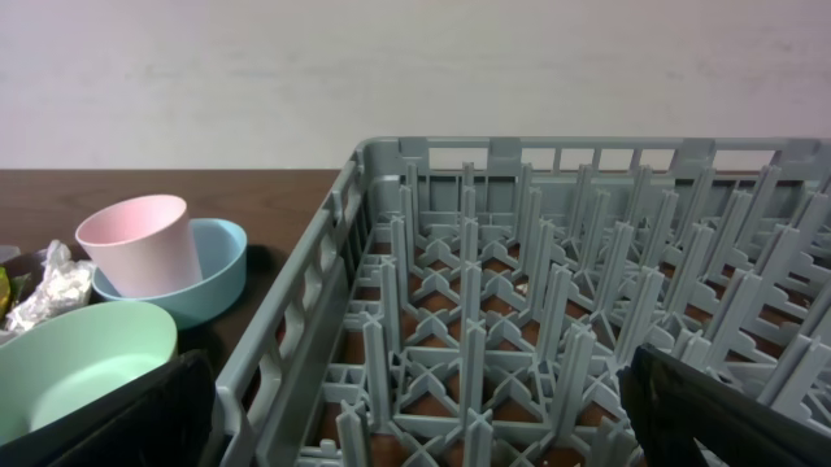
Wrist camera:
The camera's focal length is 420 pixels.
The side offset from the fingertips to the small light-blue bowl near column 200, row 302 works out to 17.0 cm to the left.
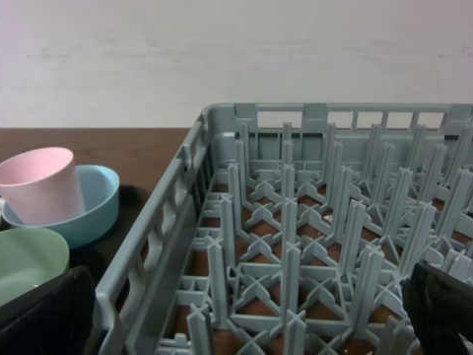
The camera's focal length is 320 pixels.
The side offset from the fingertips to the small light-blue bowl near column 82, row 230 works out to 17.1 cm to the left.
